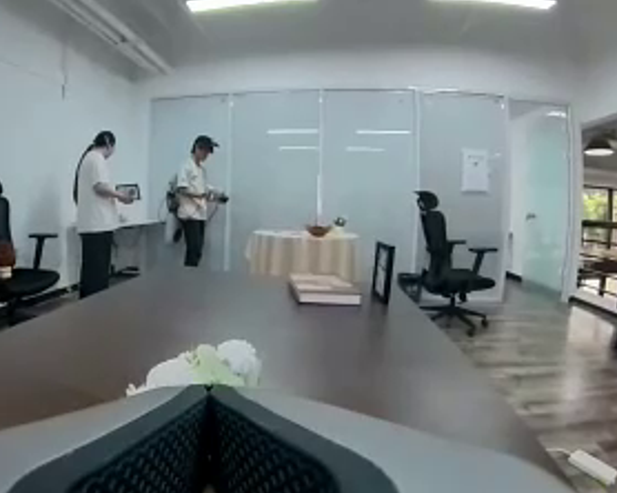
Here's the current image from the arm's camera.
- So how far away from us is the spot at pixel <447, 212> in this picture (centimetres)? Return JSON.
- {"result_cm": 372.1}
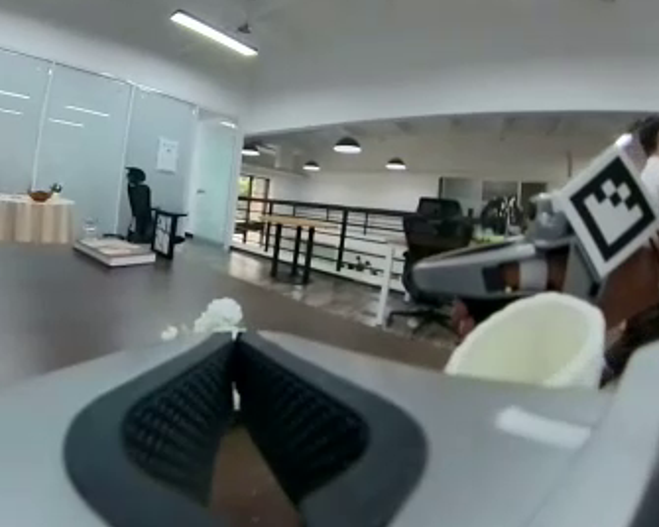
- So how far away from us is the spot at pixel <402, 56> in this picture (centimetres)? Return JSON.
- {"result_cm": 327.6}
